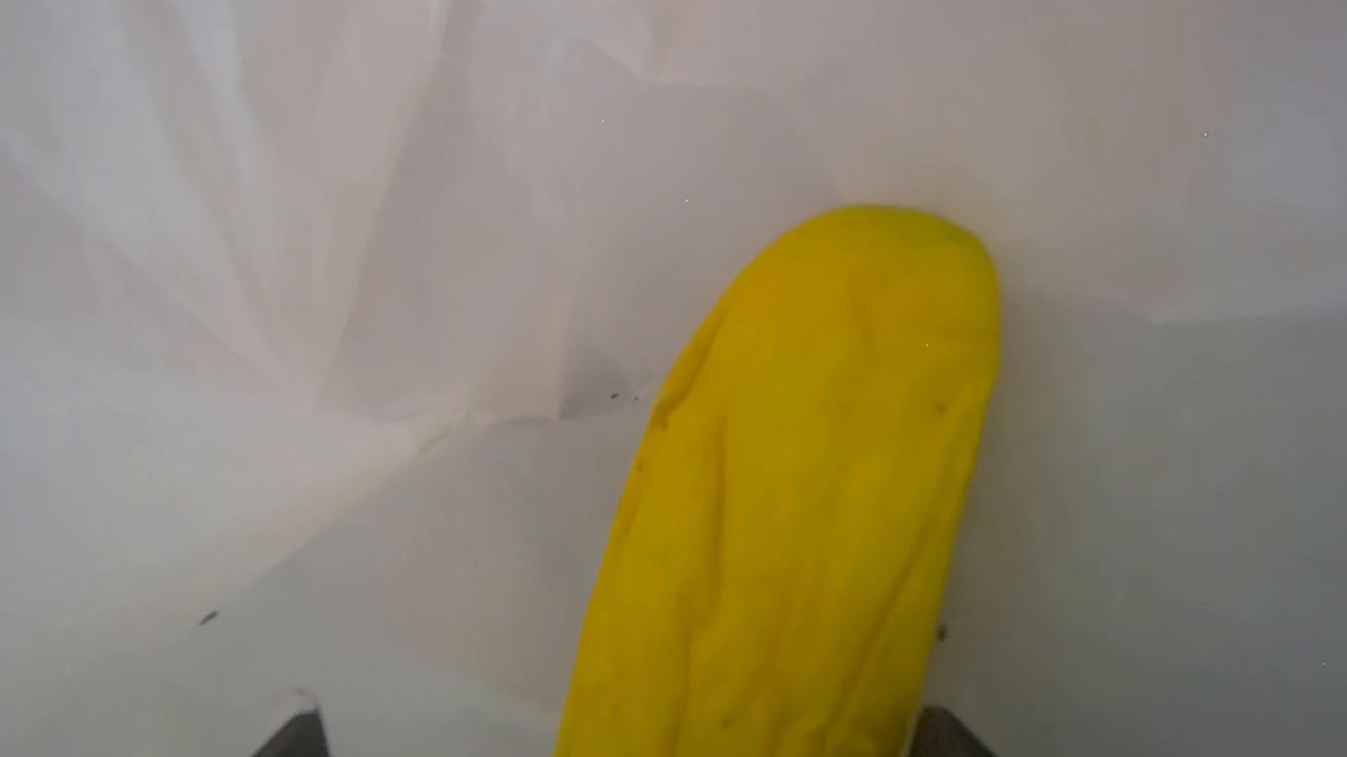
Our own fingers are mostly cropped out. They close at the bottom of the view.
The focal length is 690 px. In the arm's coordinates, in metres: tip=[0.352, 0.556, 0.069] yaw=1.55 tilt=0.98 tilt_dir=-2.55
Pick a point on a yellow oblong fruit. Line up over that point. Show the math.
Yellow oblong fruit: pixel (775, 608)
Going straight down, the gripper lands at: (663, 733)
Offset right in the picture ≈ 0.018 m
Offset up in the picture ≈ 0.017 m
Picture right, in the arm's axes = (cos(yaw), sin(yaw)) = (cos(1.55), sin(1.55)) = (0.021, 1.000)
Picture up, in the arm's axes = (-sin(yaw), cos(yaw)) = (-1.000, 0.021)
Move = offset right · picture right + offset up · picture up = 0.018 · (0.021, 1.000) + 0.017 · (-1.000, 0.021) = (-0.017, 0.018) m
New position = tip + move = (0.352, 0.556) + (-0.017, 0.018) = (0.335, 0.574) m
Distance to move = √((-0.017)² + 0.018²) = 0.025 m
Lined up to begin with (within 0.02 m)? 0.025 ≥ 0.02, so no
